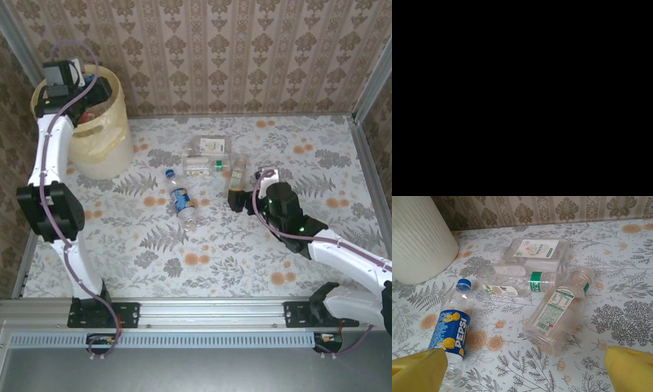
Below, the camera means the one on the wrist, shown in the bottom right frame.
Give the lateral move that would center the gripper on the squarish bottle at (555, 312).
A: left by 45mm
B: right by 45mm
B
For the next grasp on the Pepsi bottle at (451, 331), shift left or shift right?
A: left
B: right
A
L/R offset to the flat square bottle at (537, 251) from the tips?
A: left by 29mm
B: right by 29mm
B
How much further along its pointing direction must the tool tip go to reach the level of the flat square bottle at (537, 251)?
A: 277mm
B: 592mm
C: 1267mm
A
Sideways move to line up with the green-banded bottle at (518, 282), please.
Left by 9mm.
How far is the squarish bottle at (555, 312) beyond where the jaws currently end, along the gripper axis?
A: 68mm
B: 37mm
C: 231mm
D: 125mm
D
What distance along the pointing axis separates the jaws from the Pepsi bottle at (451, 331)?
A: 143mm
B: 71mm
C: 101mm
A
